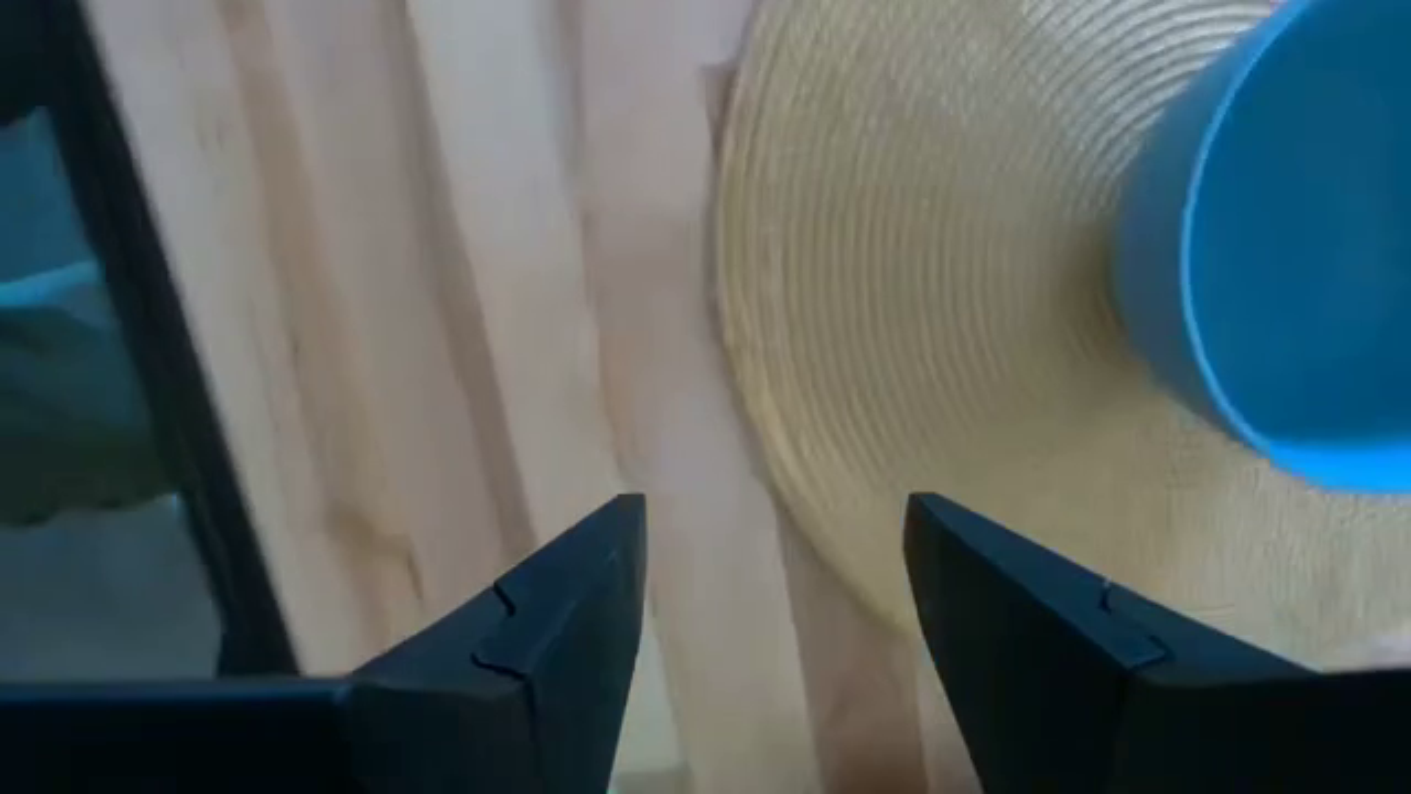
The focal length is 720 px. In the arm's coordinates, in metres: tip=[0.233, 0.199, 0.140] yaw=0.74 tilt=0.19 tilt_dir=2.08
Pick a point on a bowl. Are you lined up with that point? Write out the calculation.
Bowl: at (1262, 274)
Going straight down, the gripper lands at: (730, 377)
Offset right in the image: about 0.193 m
Offset up in the image: about 0.038 m
Image right, in the arm's axes = (cos(yaw), sin(yaw)) = (cos(0.74), sin(0.74)) = (0.738, 0.674)
Image up, in the arm's axes = (-sin(yaw), cos(yaw)) = (-0.674, 0.738)
Move = offset right * image right + offset up * image up = 0.193 * (0.738, 0.674) + 0.038 * (-0.674, 0.738) = (0.117, 0.158) m
New position = tip + move = (0.233, 0.199) + (0.117, 0.158) = (0.350, 0.357) m
Distance to move = sqrt(0.117^2 + 0.158^2) = 0.197 m
Lined up (within 0.02 m)? 0.197 >= 0.02, so no
